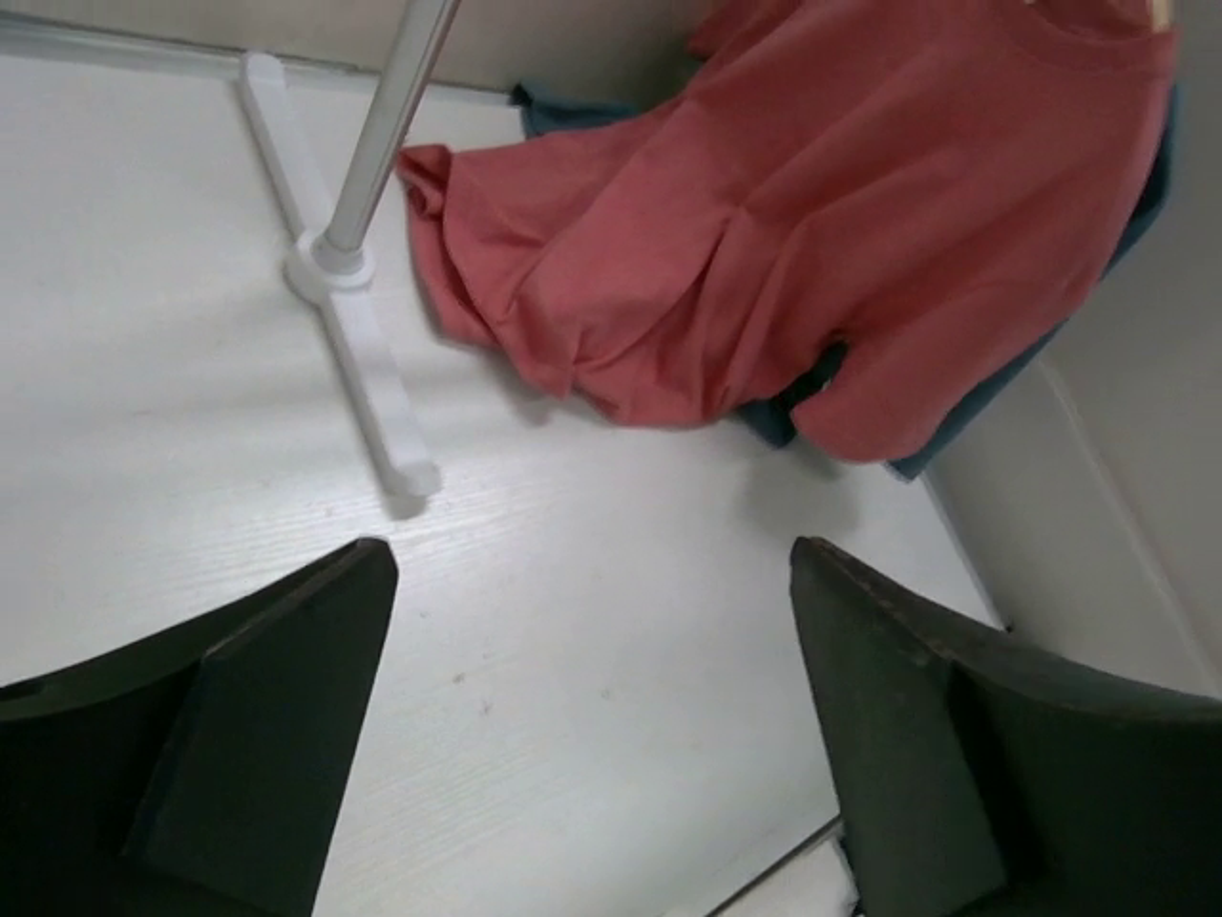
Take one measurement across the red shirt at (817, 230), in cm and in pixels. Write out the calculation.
True size ~ 52.5 cm
Edges: (411, 230), (1121, 230)
Size in pixels = 1121 - 411 = 710 px
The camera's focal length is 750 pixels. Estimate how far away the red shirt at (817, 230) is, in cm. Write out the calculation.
Depth = focal length * true size / size in pixels = 750 * 52.5 / 710 = 55.5 cm
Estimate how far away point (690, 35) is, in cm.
80.4
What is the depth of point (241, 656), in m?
0.091
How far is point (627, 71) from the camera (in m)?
0.814
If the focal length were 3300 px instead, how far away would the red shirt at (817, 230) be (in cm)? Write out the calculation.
Depth = focal length * true size / size in pixels = 3300 * 52.5 / 710 = 244.0 cm
